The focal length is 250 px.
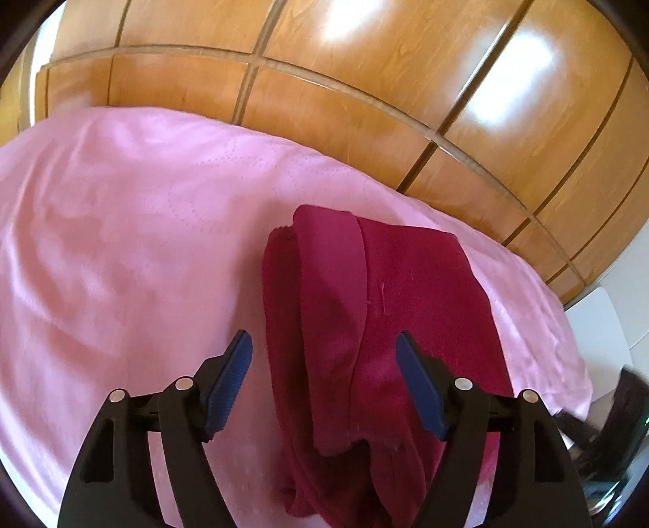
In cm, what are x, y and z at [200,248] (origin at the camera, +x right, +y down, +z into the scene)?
(-10.7, -1.9, 19.5)

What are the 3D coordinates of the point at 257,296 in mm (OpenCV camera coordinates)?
(-53, 19, 191)

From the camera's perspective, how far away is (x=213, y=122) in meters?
0.340

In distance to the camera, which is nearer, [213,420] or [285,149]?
[213,420]

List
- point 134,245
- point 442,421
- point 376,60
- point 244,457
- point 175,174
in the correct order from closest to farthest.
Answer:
point 442,421 → point 244,457 → point 134,245 → point 175,174 → point 376,60

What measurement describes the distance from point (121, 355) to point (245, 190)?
0.214 meters

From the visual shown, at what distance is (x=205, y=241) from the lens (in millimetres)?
201

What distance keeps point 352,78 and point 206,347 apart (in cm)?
48.7

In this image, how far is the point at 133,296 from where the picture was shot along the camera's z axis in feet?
0.479

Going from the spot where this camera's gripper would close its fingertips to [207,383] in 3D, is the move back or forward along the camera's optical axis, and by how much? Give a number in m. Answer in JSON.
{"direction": "back", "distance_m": 0.056}

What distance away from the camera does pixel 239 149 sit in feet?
1.039

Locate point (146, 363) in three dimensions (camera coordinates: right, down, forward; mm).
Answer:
(-118, 61, 125)

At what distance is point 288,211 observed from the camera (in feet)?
0.871

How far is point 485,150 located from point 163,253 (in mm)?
614

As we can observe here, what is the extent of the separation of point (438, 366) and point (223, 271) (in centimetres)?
16.9

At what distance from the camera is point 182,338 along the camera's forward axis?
14.8 cm

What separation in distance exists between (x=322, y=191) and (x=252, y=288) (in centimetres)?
18.5

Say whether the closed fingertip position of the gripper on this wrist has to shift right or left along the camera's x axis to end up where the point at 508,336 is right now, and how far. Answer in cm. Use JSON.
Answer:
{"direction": "right", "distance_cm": 26.8}

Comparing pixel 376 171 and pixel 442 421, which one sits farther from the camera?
pixel 376 171

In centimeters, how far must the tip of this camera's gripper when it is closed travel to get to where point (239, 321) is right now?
7.6

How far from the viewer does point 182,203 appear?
0.712 ft

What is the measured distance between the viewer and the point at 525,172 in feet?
1.450

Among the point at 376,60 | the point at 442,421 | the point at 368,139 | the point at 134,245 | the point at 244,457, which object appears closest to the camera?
the point at 442,421

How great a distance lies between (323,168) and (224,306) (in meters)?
0.283

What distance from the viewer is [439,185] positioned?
511 millimetres

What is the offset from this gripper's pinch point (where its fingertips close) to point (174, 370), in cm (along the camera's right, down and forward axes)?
(-9.9, 3.0, 0.3)

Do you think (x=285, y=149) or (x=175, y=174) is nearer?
(x=175, y=174)
